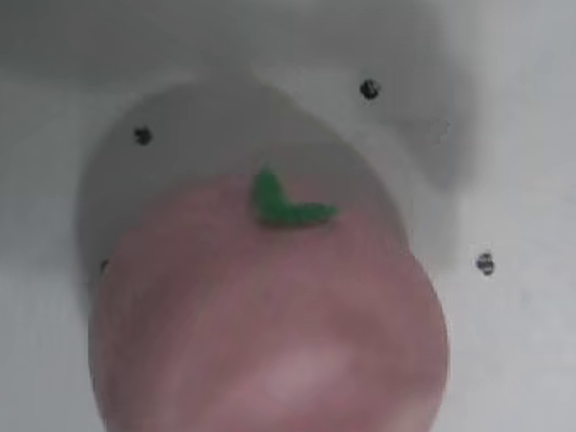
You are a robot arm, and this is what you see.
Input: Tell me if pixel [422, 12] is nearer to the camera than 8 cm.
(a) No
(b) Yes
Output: a
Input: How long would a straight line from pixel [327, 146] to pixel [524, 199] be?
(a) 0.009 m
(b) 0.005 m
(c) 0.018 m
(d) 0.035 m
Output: d
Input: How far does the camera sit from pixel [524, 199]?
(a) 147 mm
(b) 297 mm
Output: a
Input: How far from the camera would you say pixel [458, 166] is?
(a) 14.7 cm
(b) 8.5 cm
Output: a
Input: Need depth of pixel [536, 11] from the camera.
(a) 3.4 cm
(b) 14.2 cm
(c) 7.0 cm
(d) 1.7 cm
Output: b
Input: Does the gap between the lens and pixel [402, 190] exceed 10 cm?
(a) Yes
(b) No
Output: a
